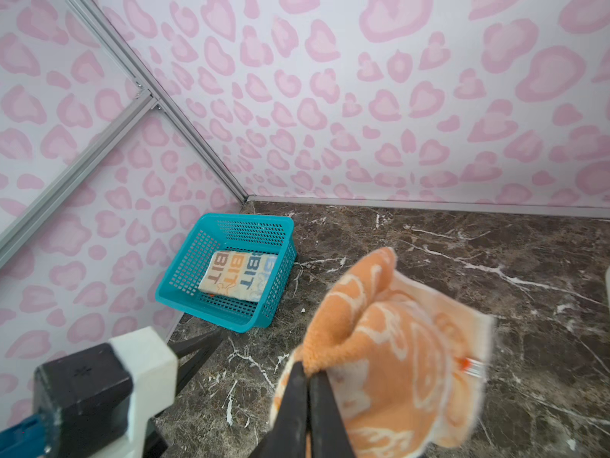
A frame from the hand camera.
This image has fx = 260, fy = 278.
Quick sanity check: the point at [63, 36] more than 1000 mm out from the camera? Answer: No.
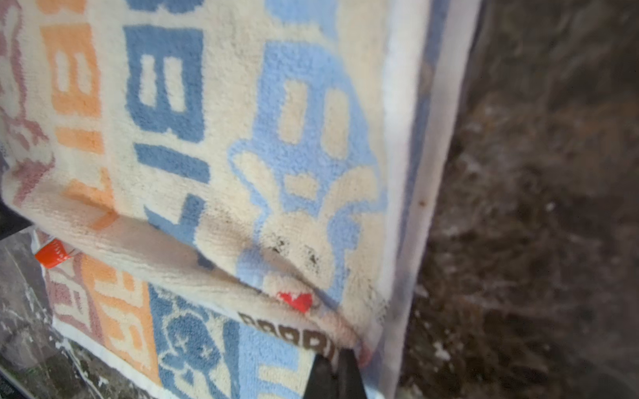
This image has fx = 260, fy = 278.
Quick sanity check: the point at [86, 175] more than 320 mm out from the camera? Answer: No.
